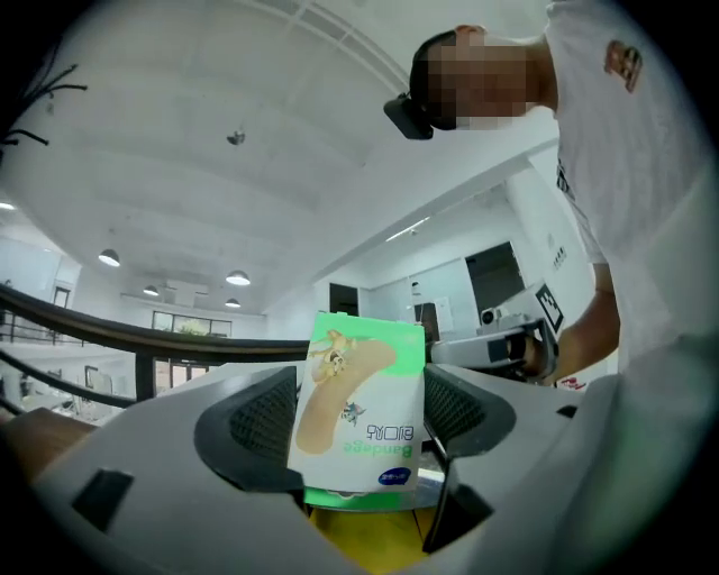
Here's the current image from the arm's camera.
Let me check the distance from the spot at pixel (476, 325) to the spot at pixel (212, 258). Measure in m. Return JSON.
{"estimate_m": 7.188}

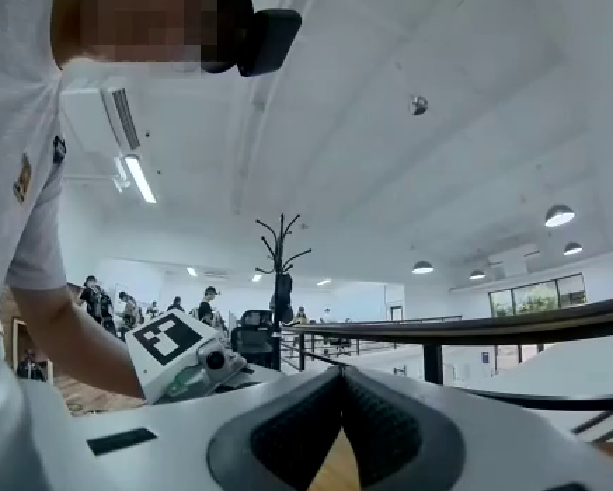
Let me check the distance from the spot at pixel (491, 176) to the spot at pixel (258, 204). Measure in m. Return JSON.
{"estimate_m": 5.035}

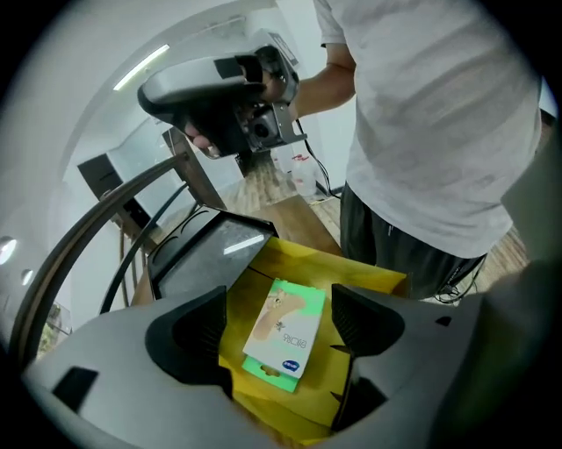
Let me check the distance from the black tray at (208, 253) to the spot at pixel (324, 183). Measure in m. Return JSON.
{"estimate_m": 1.553}

